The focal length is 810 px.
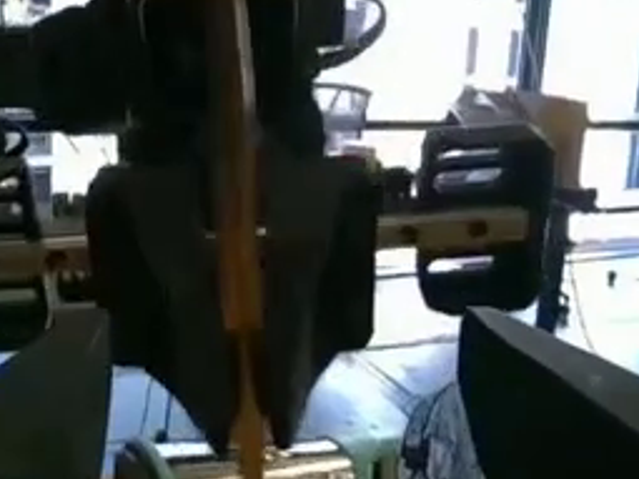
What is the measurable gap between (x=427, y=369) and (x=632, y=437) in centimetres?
351.5

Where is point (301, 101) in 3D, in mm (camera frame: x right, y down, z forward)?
(-6, -41, 243)

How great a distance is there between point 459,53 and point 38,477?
4.64 meters

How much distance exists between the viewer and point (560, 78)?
4.85 meters

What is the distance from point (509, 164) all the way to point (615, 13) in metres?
5.10

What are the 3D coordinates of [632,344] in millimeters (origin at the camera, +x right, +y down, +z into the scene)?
(1394, 470, 3887)

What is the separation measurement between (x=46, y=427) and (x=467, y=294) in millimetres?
202

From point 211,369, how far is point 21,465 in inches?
4.41

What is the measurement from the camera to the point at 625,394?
0.272 ft

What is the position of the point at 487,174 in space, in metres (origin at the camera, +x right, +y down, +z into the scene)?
(0.048, -0.019, 0.244)

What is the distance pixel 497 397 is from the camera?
9.8 centimetres

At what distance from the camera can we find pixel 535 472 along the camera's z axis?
9.1 cm

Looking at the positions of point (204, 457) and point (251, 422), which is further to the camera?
point (204, 457)

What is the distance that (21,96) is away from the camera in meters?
0.40

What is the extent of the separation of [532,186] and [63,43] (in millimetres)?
212

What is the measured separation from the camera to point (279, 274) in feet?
0.64

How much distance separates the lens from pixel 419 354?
12.155ft

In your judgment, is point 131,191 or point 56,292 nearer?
point 131,191

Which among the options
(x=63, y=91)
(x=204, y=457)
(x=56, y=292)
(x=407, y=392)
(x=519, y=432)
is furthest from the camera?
(x=407, y=392)

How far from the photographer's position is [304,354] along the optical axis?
0.18 m

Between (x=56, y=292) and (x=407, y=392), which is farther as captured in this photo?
(x=407, y=392)

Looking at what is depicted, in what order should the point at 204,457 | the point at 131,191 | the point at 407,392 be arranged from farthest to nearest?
the point at 407,392
the point at 204,457
the point at 131,191

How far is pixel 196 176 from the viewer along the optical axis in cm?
21.9
